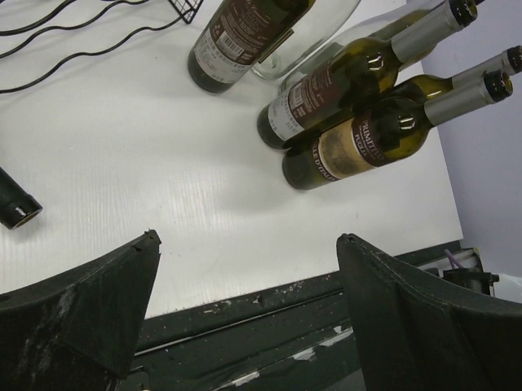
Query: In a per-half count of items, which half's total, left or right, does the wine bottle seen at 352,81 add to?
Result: Right
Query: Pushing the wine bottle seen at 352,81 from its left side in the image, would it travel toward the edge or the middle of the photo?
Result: The edge
